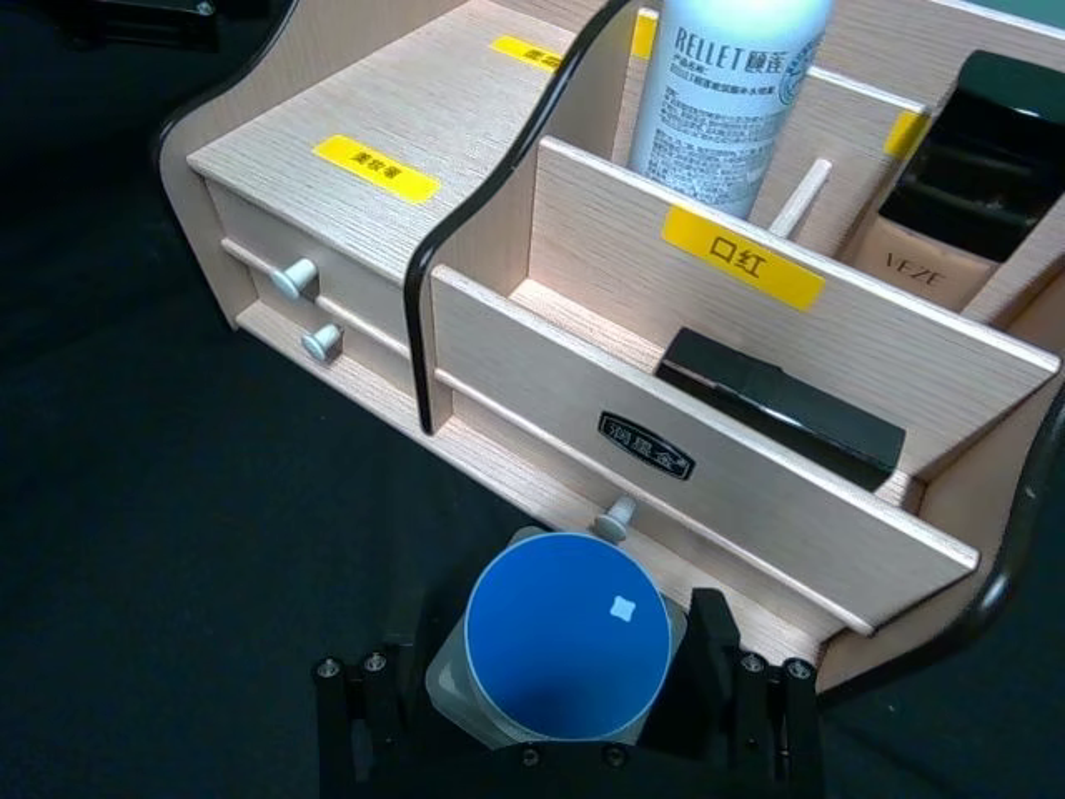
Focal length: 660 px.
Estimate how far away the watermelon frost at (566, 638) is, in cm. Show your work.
Actual size ≈ 5.3 cm
Opposite edges: (463, 638), (671, 638)
Size in the image = 671 − 463 = 208 px
Distance = focal length × actual size / size in the image = 660 × 5.3 / 208 = 16.8 cm
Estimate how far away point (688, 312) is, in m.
0.219
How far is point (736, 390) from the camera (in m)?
0.206
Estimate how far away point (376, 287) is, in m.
0.215
